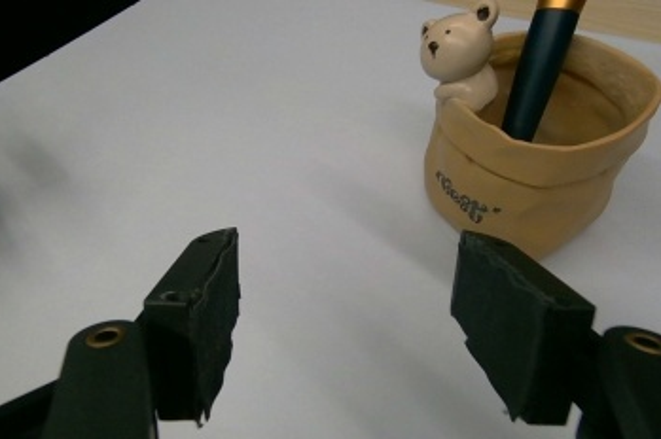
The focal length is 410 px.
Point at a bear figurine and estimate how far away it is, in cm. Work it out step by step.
Position in the image: (455, 35)
Opposite edges: (421, 55), (489, 55)
Size in the image = 489 - 421 = 68 px
True size ~ 2.5 cm
Depth = focal length * true size / size in the image = 410 * 2.5 / 68 = 15.1 cm
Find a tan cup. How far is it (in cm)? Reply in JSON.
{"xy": [519, 192], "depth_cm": 15.9}
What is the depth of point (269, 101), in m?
0.322
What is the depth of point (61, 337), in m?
0.236
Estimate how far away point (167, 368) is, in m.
0.071
